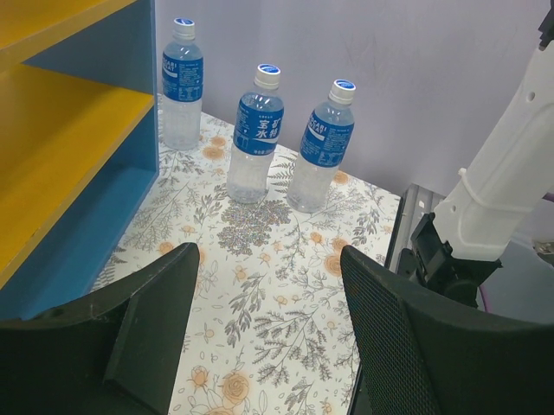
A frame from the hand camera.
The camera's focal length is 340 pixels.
1. How far does the arm still need to advance before the fingertips are even with the Pocari Sweat bottle at (330, 127), in millimetres?
~294 mm.
2. how much do we shift the wrist sideways to center the fingers on the plastic bottle at (183, 60)
(in millimetres)
Left: 129 mm.
3. Which way is the Pocari Sweat bottle at (330, 127) from the fingertips, left or right, and how far, in millimetres?
Right: 80 mm.
4. Please estimate how far the plastic bottle at (183, 60) lies ahead of the gripper tips along its pointing axis. (in millimetres)
~410 mm.
